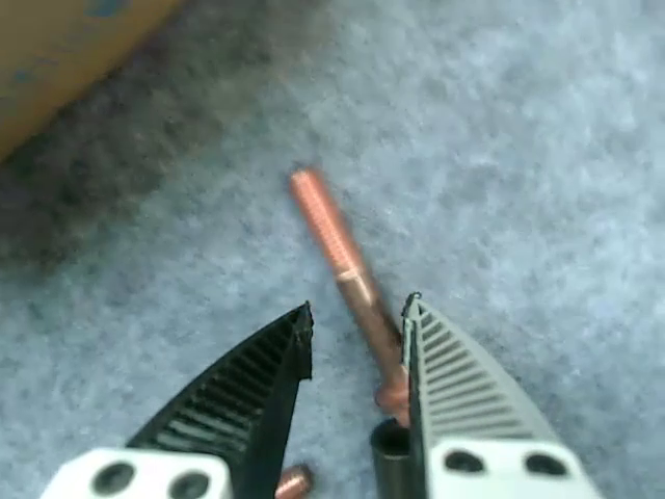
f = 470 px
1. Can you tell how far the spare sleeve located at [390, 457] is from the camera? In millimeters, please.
127 millimeters
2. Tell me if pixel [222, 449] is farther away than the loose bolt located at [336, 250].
no
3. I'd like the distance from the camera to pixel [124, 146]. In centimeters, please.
12.3 centimeters
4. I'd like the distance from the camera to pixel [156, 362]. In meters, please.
0.136 meters
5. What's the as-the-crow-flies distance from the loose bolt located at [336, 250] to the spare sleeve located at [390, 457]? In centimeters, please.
5.8 centimeters
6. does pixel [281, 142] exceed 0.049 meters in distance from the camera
yes
